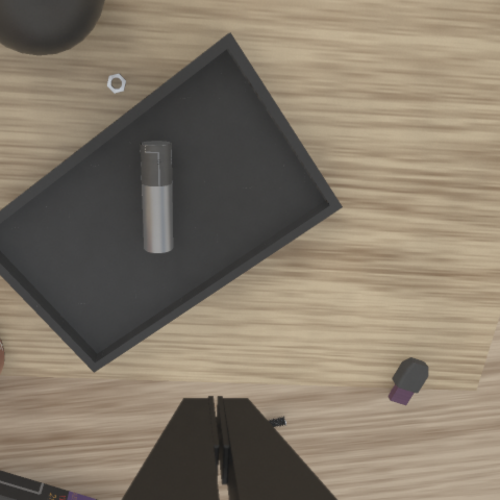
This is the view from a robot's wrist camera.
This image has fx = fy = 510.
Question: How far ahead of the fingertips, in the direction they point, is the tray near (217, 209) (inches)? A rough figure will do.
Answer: ~8 in.

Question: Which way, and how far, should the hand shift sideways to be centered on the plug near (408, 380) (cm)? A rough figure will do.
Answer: 15 cm right.

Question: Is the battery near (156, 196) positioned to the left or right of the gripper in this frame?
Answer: Left.

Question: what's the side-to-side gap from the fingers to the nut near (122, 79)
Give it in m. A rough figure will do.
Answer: 0.04 m left.

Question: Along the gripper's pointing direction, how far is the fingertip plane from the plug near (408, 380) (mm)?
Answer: ~205 mm.

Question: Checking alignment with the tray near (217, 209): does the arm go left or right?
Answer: Right.

